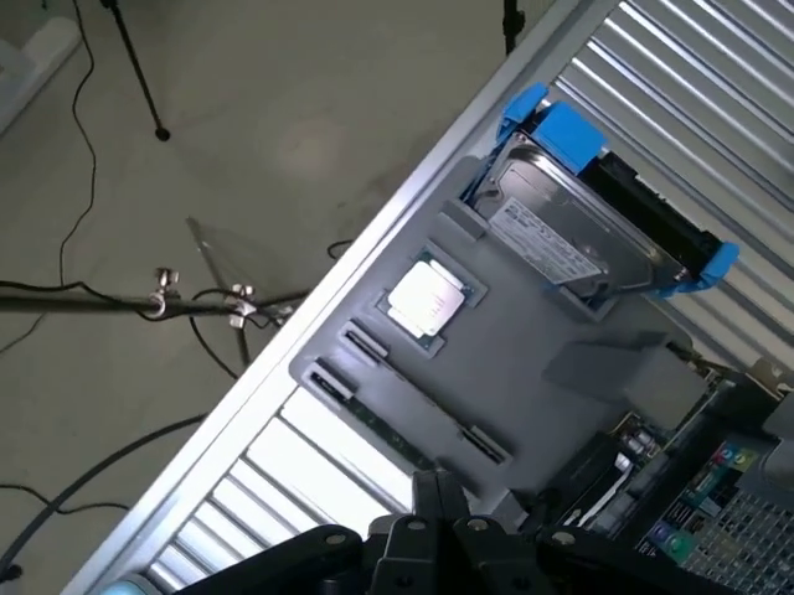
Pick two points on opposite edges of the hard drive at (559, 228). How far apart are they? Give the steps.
True size ≈ 9.8 cm
Opposite edges: (490, 170), (637, 292)
Apparent size = √((637 - 490)² + (292 - 170)²) = 191 px
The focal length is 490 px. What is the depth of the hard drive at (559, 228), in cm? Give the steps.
Distance from the camera = focal length · true size / apparent size = 490 · 9.8 / 191 = 25.1 cm
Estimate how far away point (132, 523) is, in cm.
34.8
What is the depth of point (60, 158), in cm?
123.6
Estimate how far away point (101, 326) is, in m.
1.222
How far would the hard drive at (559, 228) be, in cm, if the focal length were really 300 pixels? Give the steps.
Distance from the camera = focal length · true size / apparent size = 300 · 9.8 / 191 = 15.4 cm
